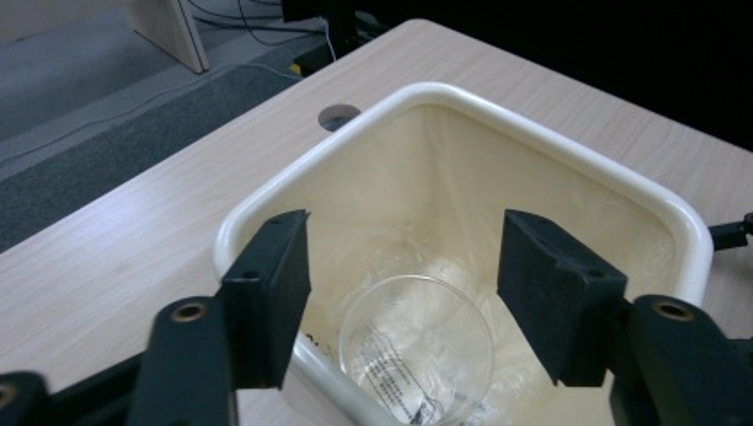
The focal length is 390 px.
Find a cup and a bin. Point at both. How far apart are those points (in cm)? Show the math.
Cup: pixel (416, 345), depth ≈ 27.1 cm
Bin: pixel (405, 185), depth ≈ 24.8 cm
Gap across the image ≈ 11.1 cm
Depth gap = 27.1 − 24.8 = 2.3 cm
Straight-line distance = √(gap across the image² + depth gap²) = √(11.1² + 2.3²) = 11.3 cm
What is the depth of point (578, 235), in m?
0.211
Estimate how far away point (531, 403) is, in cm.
24.2
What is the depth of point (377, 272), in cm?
29.0
